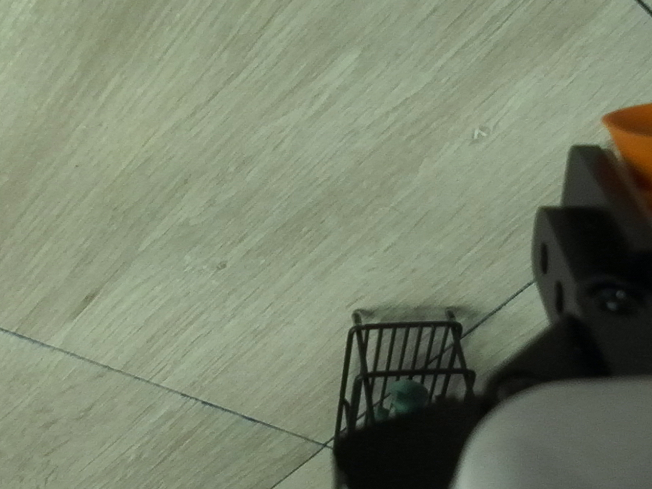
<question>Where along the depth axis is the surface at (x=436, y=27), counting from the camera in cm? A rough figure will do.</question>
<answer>30 cm.</answer>
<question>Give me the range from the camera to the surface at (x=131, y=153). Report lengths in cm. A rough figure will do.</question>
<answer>32 cm.</answer>
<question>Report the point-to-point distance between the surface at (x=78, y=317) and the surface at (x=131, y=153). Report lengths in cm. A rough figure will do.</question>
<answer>11 cm.</answer>
